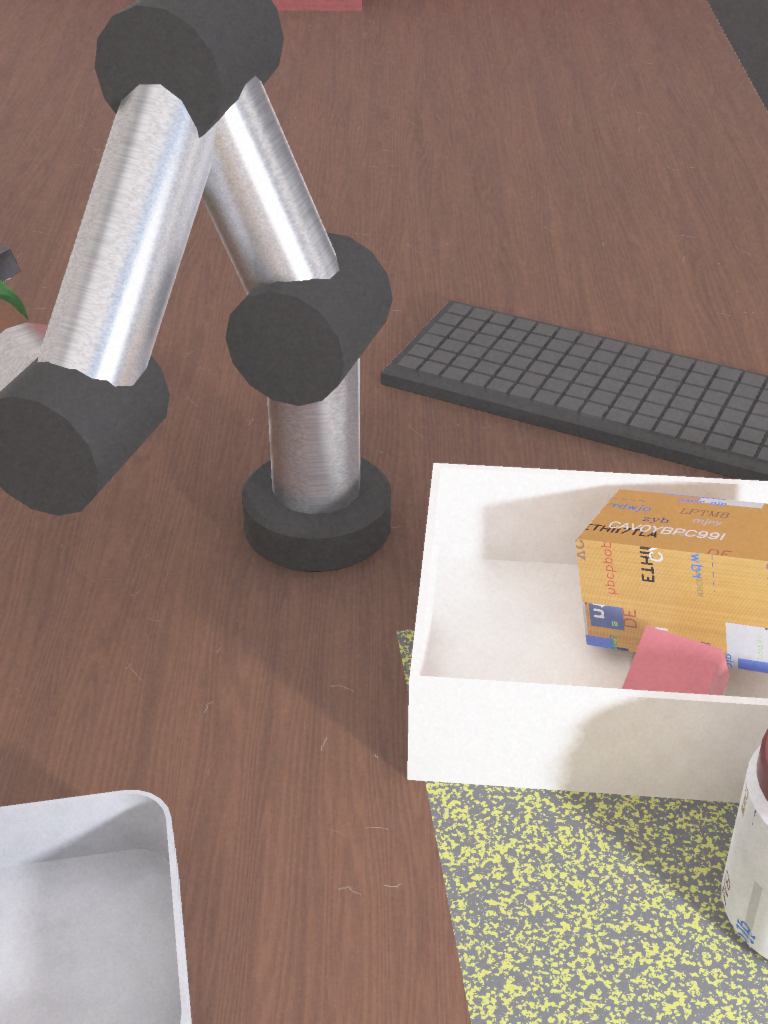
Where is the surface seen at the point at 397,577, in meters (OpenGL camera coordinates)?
(0.009, -0.043, -0.930)

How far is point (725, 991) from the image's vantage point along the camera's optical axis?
68.3cm

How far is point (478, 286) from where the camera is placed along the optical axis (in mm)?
1249

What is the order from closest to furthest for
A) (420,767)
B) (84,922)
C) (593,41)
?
(84,922) < (420,767) < (593,41)

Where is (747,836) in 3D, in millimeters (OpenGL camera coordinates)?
(172, -153, -672)

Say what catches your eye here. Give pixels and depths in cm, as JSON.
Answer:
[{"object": "keyboard", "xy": [591, 388], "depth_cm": 108.3}]

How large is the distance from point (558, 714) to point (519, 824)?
0.217 feet

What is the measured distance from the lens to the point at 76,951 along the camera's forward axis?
69.6 cm

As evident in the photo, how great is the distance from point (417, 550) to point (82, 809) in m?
0.316

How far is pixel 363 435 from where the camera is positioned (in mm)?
1062

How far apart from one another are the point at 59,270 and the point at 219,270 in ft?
0.469

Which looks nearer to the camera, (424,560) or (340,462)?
(424,560)

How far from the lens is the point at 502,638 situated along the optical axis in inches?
34.59

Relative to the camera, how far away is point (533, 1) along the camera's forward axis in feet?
6.168

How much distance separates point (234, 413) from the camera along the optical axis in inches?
42.74

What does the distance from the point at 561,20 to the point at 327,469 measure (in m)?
1.124

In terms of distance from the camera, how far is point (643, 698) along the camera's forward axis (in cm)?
73.7

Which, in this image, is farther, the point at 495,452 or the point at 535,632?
the point at 495,452
